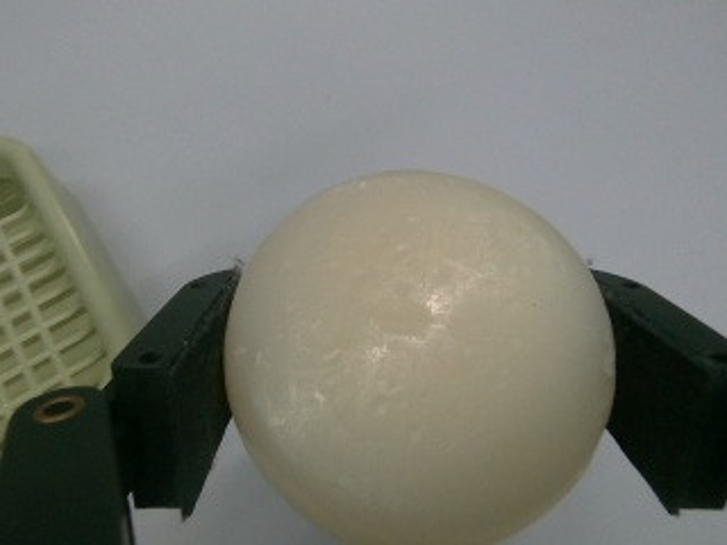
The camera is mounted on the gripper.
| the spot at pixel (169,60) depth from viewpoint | 24.2 cm |
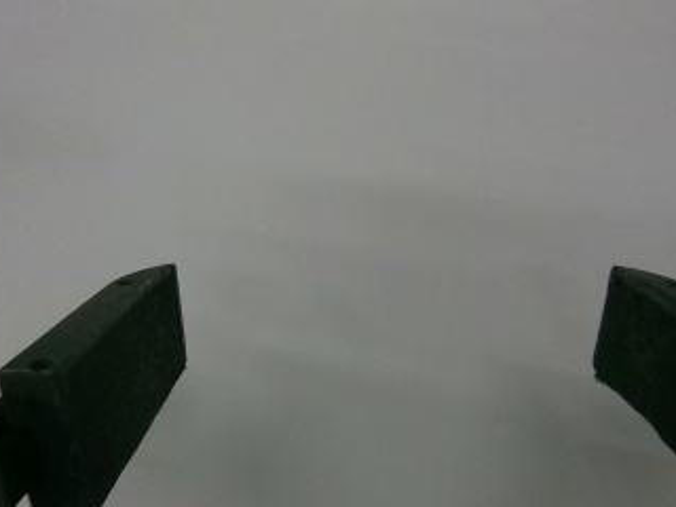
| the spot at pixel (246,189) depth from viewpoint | 15.7 cm |
